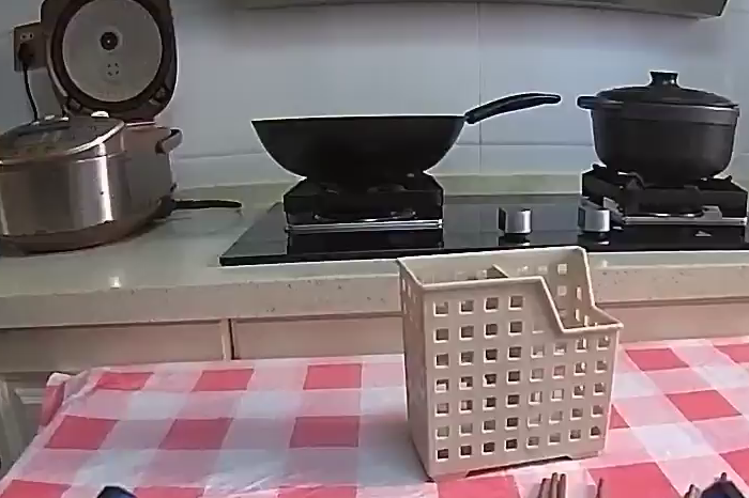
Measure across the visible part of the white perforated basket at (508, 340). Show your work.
True span: about 16.2 cm
Edges: (505, 252), (522, 462)
Span in pixels = sqrt((522 - 505)^2 + (462 - 252)^2) = 211 px
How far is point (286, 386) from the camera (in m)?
0.636
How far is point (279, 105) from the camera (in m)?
1.185
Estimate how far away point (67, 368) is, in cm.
68.9
